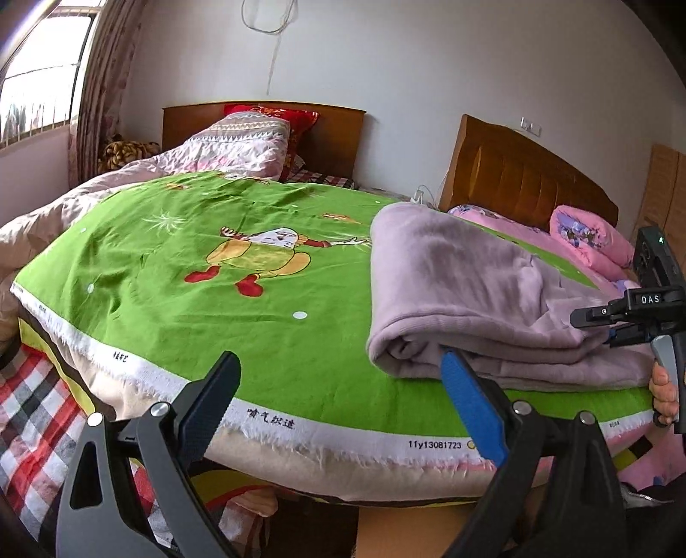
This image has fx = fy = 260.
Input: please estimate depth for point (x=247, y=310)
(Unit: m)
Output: The depth is 0.189 m.
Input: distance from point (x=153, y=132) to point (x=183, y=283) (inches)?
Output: Roughly 86.6 in.
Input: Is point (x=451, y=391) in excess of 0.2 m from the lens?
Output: No.
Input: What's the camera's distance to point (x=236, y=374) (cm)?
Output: 10.1 cm.
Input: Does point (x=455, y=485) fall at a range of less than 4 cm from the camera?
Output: No.
